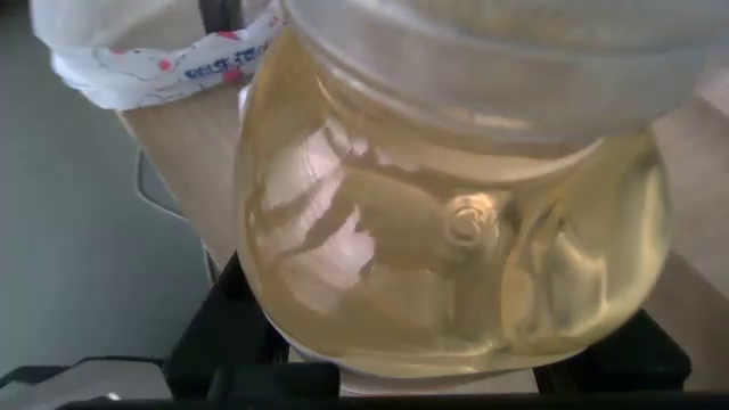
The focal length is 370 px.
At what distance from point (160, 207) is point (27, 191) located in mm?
367

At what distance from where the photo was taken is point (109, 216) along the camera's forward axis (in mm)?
1093

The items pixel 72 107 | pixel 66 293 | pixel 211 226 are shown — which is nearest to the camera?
pixel 211 226

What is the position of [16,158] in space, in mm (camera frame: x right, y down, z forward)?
(-1066, -137, 1127)

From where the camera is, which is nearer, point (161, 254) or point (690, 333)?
point (690, 333)

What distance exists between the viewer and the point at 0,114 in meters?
1.196

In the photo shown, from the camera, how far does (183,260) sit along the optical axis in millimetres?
1071

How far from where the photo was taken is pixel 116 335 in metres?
0.935

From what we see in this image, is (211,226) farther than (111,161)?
No

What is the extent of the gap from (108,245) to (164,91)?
0.837m

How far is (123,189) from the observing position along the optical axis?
1.147 m

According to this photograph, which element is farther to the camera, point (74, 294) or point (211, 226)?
point (74, 294)

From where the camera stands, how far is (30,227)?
1.030 meters

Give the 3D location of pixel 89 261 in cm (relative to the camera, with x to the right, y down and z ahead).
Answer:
(-75.9, 16.0, 101.5)

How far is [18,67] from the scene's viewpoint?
4.290 ft

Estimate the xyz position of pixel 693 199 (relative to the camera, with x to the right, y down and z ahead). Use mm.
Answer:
(370, -4, 413)

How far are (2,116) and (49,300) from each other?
2.253 ft

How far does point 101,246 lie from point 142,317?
9.86 inches

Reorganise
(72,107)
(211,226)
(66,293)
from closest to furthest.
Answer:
(211,226), (66,293), (72,107)

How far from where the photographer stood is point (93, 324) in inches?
36.88

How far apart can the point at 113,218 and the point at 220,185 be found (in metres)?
0.882

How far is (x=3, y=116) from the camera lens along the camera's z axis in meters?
1.193

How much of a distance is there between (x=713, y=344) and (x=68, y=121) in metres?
1.668
